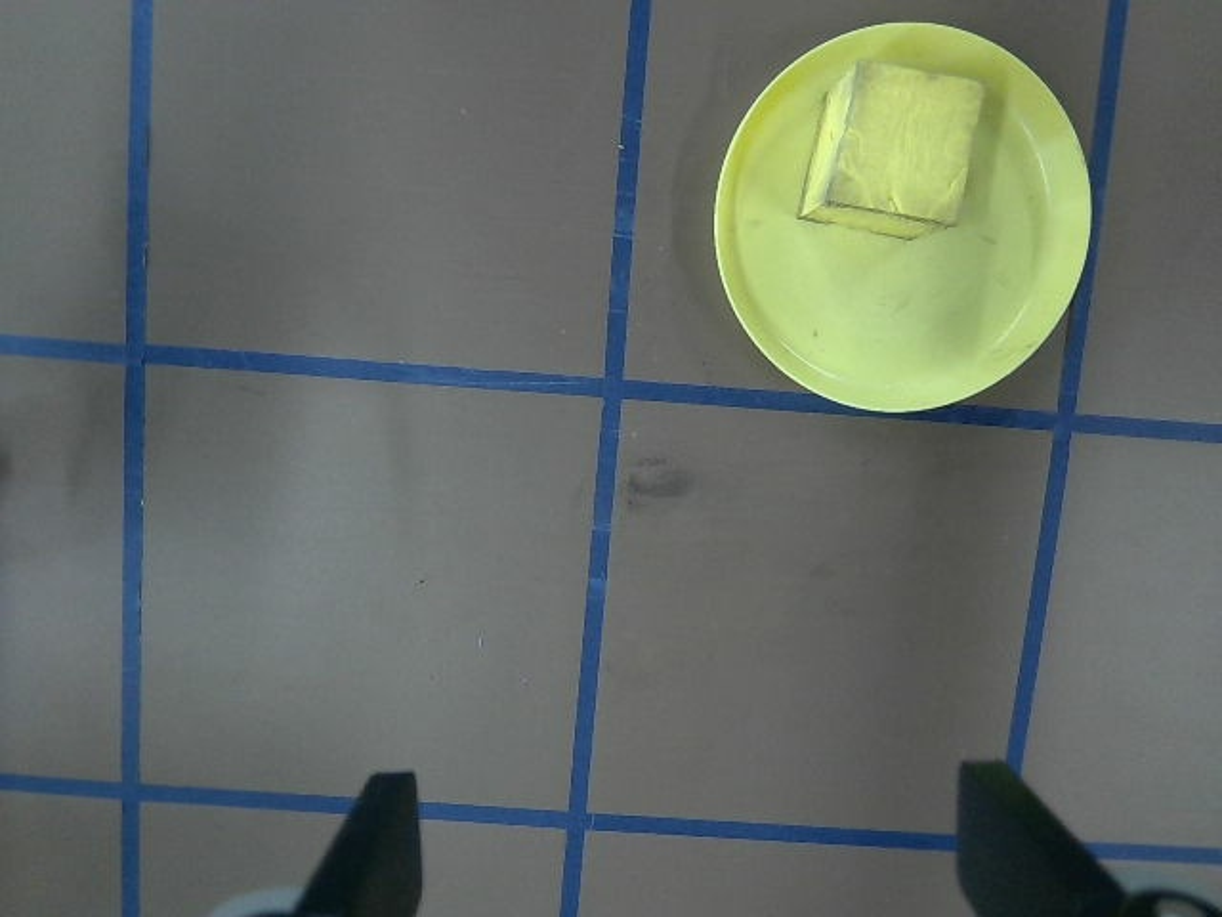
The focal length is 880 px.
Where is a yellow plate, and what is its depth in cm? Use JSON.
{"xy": [881, 323], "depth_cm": 45.0}
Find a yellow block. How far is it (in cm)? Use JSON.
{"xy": [892, 144], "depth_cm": 38.2}
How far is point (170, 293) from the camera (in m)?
0.444
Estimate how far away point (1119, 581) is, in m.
0.474
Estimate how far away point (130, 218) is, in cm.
43.9
